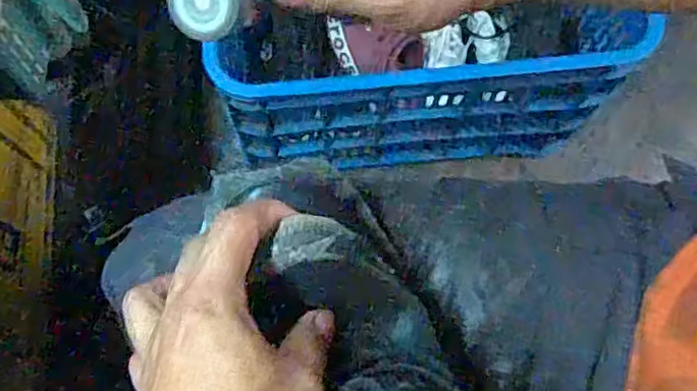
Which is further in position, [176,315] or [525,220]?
[525,220]

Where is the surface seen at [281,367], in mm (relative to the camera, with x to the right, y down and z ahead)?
(-27, 68, 255)

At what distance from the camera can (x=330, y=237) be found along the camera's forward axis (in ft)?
1.00

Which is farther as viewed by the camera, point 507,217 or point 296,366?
point 507,217

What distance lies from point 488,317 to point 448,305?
24mm

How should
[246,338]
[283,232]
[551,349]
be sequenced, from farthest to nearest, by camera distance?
1. [551,349]
2. [283,232]
3. [246,338]

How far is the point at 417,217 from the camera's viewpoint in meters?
0.41

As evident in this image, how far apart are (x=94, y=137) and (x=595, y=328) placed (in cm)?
36.6

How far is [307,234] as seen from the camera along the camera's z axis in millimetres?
301

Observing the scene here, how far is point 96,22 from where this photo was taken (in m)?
0.50

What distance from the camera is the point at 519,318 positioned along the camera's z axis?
38.9 centimetres

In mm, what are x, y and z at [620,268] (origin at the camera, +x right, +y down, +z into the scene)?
(160, 43, 396)

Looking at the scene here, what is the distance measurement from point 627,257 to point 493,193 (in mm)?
85

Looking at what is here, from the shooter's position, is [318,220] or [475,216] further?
[475,216]

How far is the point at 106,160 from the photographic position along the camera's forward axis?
0.47 m

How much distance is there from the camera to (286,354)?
0.872 feet

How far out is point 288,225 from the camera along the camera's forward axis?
298mm

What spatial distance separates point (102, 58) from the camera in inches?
19.51

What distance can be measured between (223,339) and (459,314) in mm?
182

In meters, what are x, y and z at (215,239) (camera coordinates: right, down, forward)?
(-0.058, 0.019, 0.275)

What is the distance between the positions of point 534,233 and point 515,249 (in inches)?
0.68

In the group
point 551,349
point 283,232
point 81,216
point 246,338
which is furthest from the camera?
point 81,216

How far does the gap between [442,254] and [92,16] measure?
1.110 ft
